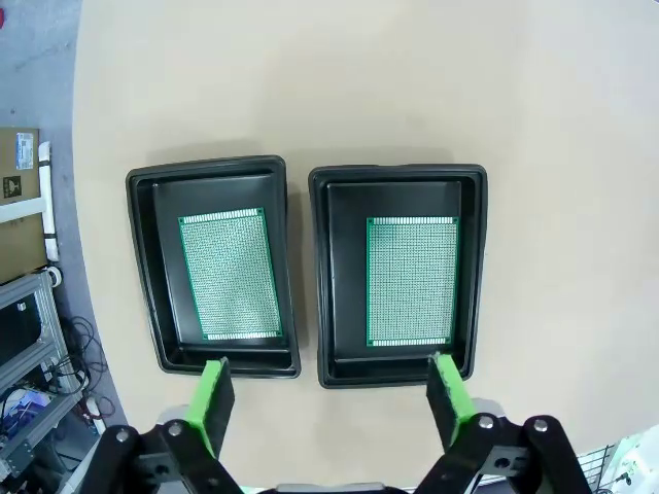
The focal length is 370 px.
Input: Guess how far the spot at (242, 62) is from the lens. [cm] Answer in JSON.
Output: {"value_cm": 28.0}
Input: Which of the spot at (113, 70) and the spot at (44, 412) is at the greater distance from the camera? Answer in JSON.
Output: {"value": "spot at (44, 412)"}
Input: Estimate the camera's range to the spot at (305, 149). [cm] Answer in JSON.
Output: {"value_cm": 29.7}
Input: What distance is the spot at (188, 397) from the camera at (cm)? Answer in JSON.
Output: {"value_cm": 36.1}
Input: Give me the depth of the spot at (65, 117). [cm] Answer in JSON.
Output: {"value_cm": 110.8}
Input: How far would I have to move to get from the spot at (305, 149) to the spot at (242, 62) in a straight line (cm)? Answer in JSON.
Output: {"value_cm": 9.5}
